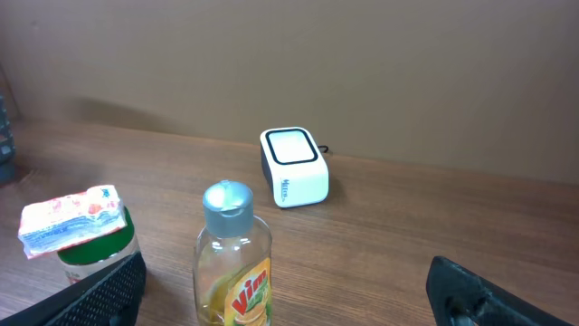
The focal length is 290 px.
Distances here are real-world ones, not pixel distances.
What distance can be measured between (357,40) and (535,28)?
268 mm

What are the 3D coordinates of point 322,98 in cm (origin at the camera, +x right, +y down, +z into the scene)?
(7.3, -13.0, 59.3)

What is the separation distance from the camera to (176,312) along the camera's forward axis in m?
0.29

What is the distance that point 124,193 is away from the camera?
485 millimetres

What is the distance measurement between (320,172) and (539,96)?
397mm

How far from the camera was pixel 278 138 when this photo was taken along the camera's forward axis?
1.604ft

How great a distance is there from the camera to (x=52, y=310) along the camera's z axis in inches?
2.37

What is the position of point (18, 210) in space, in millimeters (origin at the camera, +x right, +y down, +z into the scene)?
(-402, 72, 436)

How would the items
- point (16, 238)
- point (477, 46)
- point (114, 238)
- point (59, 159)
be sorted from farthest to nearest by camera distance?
1. point (59, 159)
2. point (477, 46)
3. point (16, 238)
4. point (114, 238)

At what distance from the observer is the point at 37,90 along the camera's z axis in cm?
80.5

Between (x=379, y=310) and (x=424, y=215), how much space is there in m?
0.20

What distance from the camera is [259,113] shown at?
0.65m

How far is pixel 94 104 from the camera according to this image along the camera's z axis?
30.41 inches

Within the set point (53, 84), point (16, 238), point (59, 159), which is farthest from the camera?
point (53, 84)

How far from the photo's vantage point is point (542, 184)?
531mm

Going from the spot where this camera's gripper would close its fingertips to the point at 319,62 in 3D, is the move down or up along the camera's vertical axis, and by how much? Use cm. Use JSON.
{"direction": "up", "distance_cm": 22.8}

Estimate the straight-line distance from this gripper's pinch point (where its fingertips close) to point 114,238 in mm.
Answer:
235

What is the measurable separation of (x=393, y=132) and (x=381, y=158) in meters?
0.06

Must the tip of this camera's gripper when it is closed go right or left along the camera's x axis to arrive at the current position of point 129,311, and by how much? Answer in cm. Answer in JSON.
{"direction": "left", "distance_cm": 4.6}

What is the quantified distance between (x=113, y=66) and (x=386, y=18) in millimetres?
623

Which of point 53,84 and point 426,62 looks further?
point 53,84

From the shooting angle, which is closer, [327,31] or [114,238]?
[114,238]

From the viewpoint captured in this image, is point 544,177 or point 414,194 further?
point 544,177

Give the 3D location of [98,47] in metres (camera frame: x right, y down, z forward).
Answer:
(-0.447, -0.273, 0.690)

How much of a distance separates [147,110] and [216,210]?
0.66 metres

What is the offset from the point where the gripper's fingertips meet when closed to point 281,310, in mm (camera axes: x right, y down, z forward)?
(-4, 113, 197)

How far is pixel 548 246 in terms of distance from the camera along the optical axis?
38.2 cm
